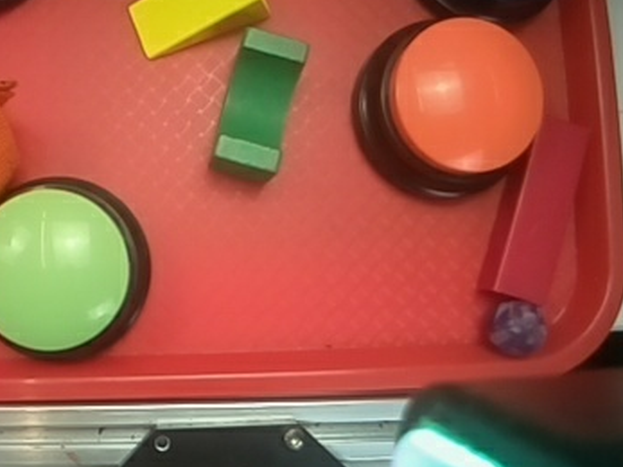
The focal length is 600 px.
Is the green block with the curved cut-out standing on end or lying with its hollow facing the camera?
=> It is lying with its hollow facing the camera.
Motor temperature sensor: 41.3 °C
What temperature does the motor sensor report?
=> The motor sensor reports 41.3 °C.
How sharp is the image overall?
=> Slightly soft and a little blurry.
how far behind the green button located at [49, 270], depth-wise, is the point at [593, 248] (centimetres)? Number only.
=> 8.9
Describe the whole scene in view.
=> A red textured tray holds several colorful objects, including a green and an orange domed button with black bases, a yellow wedge, a green block with a curved cut-out, a red block and a small purple ball. Other items are partly cut off at the edges of the photo. Below the tray are a metal rail and dark parts, including a blurry one with a bright teal glow.
